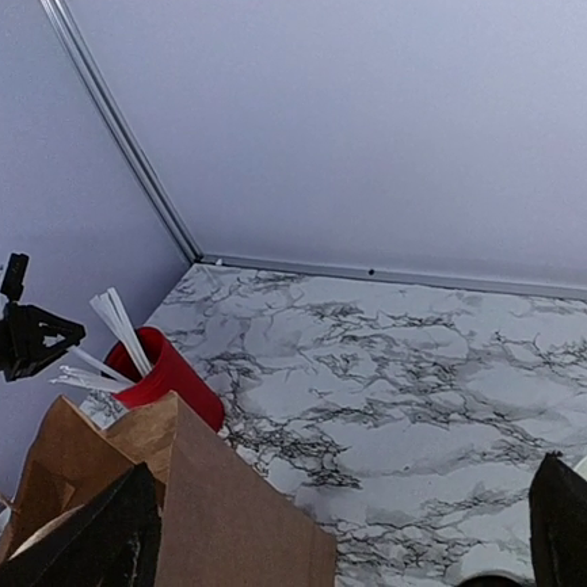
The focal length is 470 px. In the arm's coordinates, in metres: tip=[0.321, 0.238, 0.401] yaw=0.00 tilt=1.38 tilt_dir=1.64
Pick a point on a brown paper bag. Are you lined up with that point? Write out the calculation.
Brown paper bag: at (232, 532)
Going straight down, the gripper lands: below the picture
Error right in the picture: about -0.118 m
Error up in the picture: about 0.050 m
Picture right, in the arm's axes = (cos(yaw), sin(yaw)) = (cos(0.00), sin(0.00)) = (1.000, 0.000)
Picture up, in the arm's axes = (-sin(yaw), cos(yaw)) = (0.000, 1.000)
Move = error right * picture right + error up * picture up = -0.118 * (1.000, 0.000) + 0.050 * (0.000, 1.000) = (-0.118, 0.050) m
Goal = tip + move = (0.321, 0.238) + (-0.118, 0.050) = (0.203, 0.288) m
Length of the move = sqrt((-0.118)^2 + 0.050^2) = 0.128 m
Lined up (within 0.02 m)? 0.128 >= 0.02, so no
